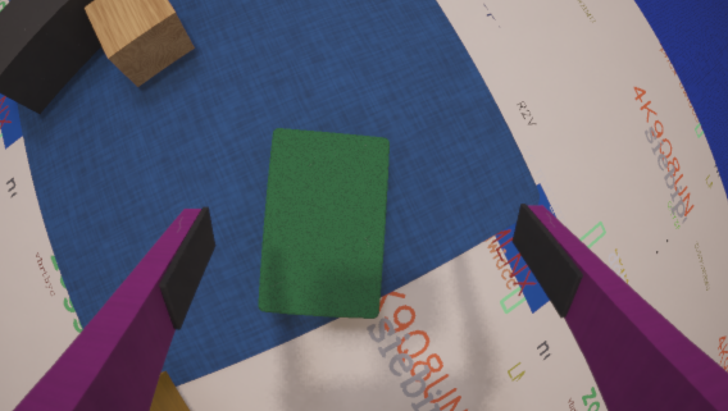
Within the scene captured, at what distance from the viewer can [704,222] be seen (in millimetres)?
299

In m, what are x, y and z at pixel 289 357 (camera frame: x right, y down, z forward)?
(-0.046, 0.097, 0.234)

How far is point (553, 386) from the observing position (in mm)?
259

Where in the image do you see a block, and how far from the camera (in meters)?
(139, 27), 0.187 meters

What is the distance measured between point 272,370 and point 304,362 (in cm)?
2.1

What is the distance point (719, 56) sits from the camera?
1179 mm

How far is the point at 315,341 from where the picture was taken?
0.237 metres

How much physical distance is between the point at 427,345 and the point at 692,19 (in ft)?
6.210

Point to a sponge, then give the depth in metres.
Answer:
(324, 224), 0.215 metres

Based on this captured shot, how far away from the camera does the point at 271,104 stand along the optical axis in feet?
0.798

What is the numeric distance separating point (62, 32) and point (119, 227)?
136 mm

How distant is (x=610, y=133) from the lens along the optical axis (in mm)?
285

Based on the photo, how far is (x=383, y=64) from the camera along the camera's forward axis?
0.257m

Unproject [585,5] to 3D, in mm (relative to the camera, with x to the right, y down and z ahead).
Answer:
(209, -181, 295)

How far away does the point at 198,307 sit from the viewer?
22.6 cm
